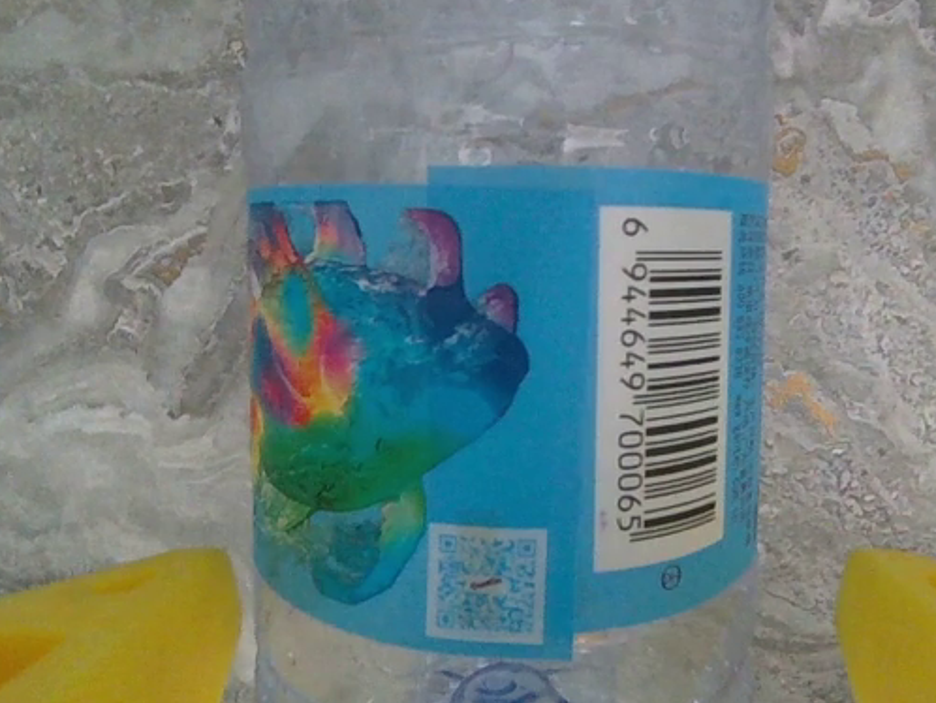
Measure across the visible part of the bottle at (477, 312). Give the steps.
Real span ≈ 5.8 cm
Edge pixels: (254, 312), (762, 312)
Apparent span = 762 - 254 = 508 px
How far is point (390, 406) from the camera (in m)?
0.074
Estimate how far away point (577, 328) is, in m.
0.071
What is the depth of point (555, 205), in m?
0.071
